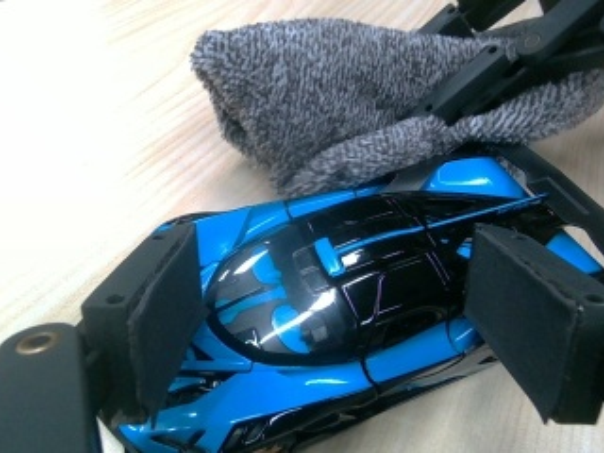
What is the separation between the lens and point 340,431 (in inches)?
4.13

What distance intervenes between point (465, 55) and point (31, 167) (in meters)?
0.170

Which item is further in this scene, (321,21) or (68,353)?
(321,21)

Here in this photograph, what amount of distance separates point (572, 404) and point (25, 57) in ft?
0.866

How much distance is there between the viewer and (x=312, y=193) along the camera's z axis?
0.138 meters

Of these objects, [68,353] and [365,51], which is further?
[365,51]

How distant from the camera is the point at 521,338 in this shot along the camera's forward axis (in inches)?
2.91

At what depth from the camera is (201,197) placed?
0.521 feet

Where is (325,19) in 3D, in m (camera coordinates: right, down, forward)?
(0.008, -0.068, 0.134)

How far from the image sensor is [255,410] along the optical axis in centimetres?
8.6

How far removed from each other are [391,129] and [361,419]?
0.298 feet

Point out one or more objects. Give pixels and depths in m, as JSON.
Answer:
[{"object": "cloth", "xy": [348, 93], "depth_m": 0.133}]

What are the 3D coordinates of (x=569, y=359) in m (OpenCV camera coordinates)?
(0.041, 0.021, 0.064)

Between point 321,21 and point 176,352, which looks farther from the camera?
point 321,21

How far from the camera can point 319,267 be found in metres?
0.103

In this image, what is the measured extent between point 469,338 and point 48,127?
0.605 ft

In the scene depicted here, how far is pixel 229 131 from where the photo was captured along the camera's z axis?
14.4cm

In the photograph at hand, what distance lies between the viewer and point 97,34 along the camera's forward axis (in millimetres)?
230
